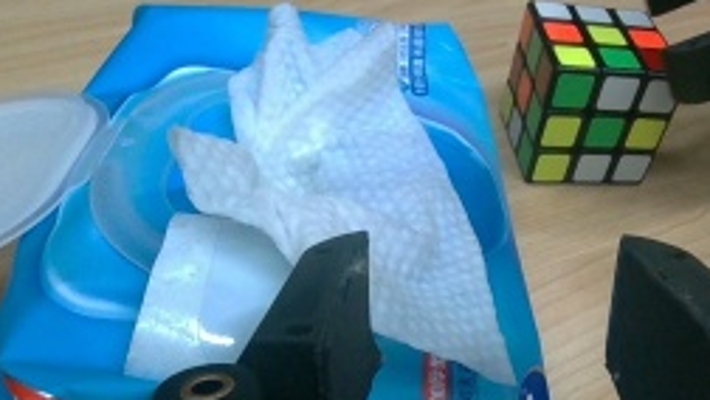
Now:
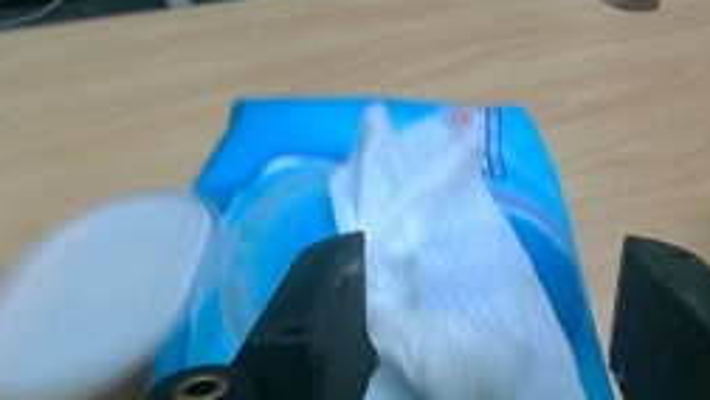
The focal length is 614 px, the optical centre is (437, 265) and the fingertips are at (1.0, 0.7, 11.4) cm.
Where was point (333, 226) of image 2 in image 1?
[232, 127]
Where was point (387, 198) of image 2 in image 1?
[291, 97]
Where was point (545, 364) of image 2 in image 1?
[450, 265]
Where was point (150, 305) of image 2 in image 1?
[17, 197]
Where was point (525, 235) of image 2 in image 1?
[441, 144]
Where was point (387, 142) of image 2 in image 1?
[295, 43]
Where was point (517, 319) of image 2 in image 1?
[422, 219]
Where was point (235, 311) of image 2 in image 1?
[106, 202]
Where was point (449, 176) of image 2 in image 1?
[360, 78]
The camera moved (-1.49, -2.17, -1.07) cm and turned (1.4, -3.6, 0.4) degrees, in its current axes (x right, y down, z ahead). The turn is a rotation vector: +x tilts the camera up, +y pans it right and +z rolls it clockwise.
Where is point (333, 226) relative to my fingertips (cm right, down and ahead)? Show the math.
Match in image 1: (232, 127)
Lens distortion: small
With the camera's turn undone = (232, 127) rotated by (-1.4, 3.6, -0.4) degrees = (274, 146)
Shift in y = 146 − 226 = -80 px
Pixels from centre = 146 − 265 = -119 px
Depth = (focal length × move down − pixels from centre × move ahead) ÷ shift = (614 × (-2.17) − (-119) × (-1.07)) ÷ (-80) = (-1332.38 − 127.33) ÷ (-80) = -1459.71 ÷ (-80) = 18.2 cm
Right of the camera = (x − centre x) × depth ÷ focal length = (333 − 437) × 18.2 ÷ 614 = -3.1 cm
Down from the camera = (y − centre y) × depth ÷ focal length = (226 − 265) × 18.2 ÷ 614 = -1.2 cm
From the fingertips = (right, down, depth) − fingertips = (-3.1, -1.2, 18.2) − (1.0, 0.7, 11.4) = (-4.1, -1.9, 6.8) cm
Would the fingertips close on that exact spot? no
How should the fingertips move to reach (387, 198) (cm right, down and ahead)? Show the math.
Match in image 1: (291, 97)
Lens distortion: small
With the camera's turn undone = (291, 97) rotated by (-1.4, 3.6, -0.4) degrees = (331, 116)
Shift in y = 116 − 198 = -82 px
Pixels from centre = 116 − 265 = -149 px
Depth = (focal length × move down − pixels from centre × move ahead) ÷ shift = (614 × (-2.17) − (-149) × (-1.07)) ÷ (-82) = (-1332.38 − 159.43) ÷ (-82) = -1491.81 ÷ (-82) = 18.2 cm
Right of the camera = (x − centre x) × depth ÷ focal length = (387 − 437) × 18.2 ÷ 614 = -1.5 cm
Down from the camera = (y − centre y) × depth ÷ focal length = (198 − 265) × 18.2 ÷ 614 = -2.0 cm
From the fingertips = (right, down, depth) − fingertips = (-1.5, -2.0, 18.2) − (1.0, 0.7, 11.4) = (-2.5, -2.7, 6.8) cm
Would the fingertips close on that exact spot? no
